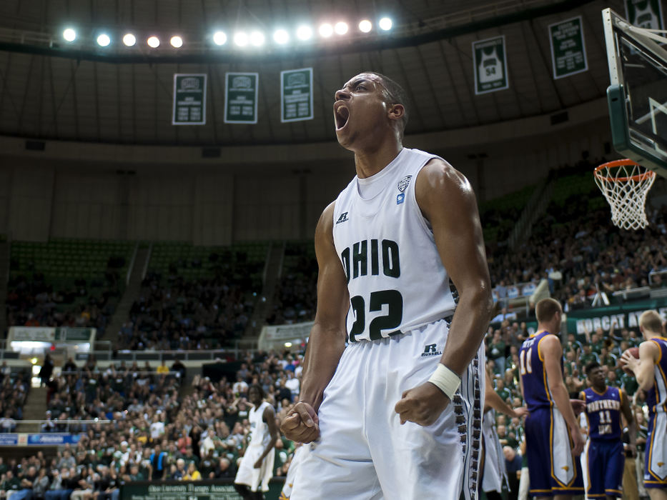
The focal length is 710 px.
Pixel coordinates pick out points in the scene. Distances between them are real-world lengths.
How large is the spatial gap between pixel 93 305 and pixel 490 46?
1959cm

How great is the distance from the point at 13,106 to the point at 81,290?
812 cm

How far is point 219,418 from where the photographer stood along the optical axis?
17.9 metres

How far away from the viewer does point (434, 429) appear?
244 cm

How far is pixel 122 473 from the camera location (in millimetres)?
15555

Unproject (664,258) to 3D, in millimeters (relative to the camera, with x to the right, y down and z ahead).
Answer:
(8103, 201, 17422)

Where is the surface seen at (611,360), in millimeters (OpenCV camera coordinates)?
(5037, 2001, 12891)

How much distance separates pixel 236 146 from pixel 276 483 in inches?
860

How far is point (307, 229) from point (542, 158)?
36.6 feet

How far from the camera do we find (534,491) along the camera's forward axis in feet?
19.9

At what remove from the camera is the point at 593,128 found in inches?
1115

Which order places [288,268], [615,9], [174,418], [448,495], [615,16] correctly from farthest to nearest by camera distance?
1. [288,268]
2. [615,9]
3. [174,418]
4. [615,16]
5. [448,495]

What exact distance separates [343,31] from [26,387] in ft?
52.2

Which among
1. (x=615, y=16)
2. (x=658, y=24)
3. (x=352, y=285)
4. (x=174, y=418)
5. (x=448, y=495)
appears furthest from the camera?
(x=174, y=418)

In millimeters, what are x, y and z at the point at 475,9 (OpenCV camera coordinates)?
(4568, -7764, 22969)

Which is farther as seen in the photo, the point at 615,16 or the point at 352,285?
the point at 615,16

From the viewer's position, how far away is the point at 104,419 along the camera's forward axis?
20812 mm

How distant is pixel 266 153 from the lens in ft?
103

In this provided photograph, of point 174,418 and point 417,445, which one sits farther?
point 174,418

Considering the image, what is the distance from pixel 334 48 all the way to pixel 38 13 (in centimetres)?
1121

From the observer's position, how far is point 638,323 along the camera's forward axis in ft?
45.9

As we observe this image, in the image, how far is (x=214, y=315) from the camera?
1169 inches

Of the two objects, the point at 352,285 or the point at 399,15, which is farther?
the point at 399,15
